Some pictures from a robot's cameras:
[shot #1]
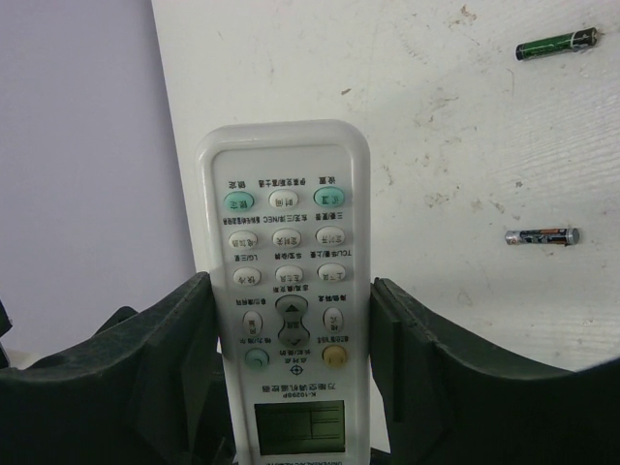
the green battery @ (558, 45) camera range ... 9.9 inches
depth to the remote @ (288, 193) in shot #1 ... 4.6 inches
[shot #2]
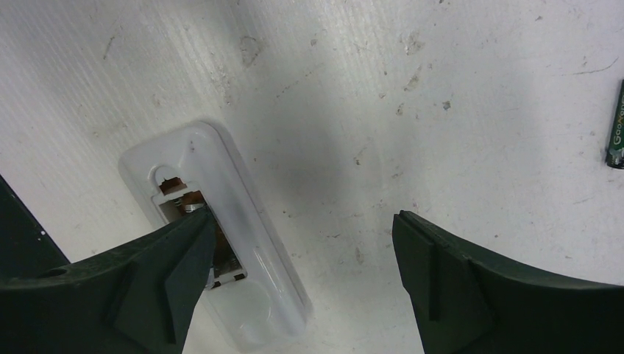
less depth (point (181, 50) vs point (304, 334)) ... point (181, 50)
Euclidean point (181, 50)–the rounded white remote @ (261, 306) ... 5.1 inches
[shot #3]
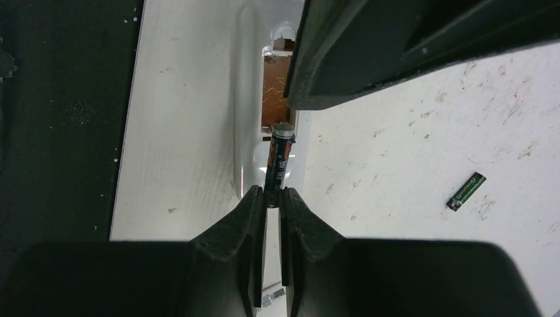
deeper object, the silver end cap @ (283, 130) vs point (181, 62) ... point (181, 62)
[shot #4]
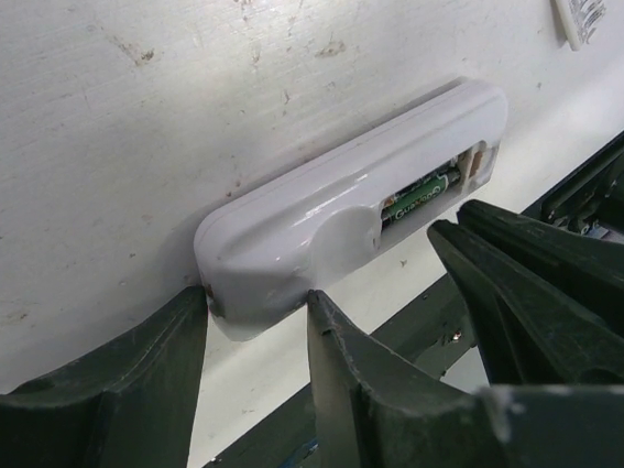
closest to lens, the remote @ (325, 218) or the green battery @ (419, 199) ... the remote
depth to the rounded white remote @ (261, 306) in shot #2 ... 6.6 inches
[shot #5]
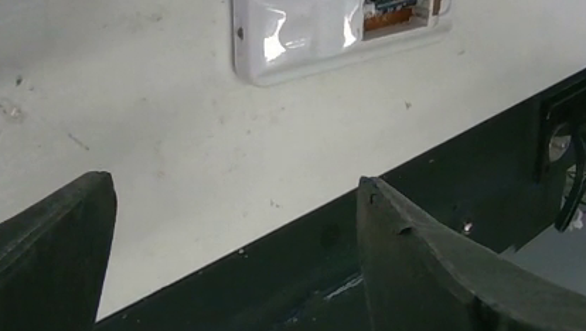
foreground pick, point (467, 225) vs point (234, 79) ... point (234, 79)
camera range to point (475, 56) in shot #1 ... 11.8 inches
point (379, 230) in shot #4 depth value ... 6.3 inches
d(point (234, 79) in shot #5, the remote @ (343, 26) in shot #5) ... 2.1 inches
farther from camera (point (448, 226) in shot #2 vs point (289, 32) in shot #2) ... point (448, 226) in shot #2
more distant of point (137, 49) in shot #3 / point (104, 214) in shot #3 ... point (104, 214) in shot #3
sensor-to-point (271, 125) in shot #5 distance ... 11.6 inches
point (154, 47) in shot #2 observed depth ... 5.6 inches
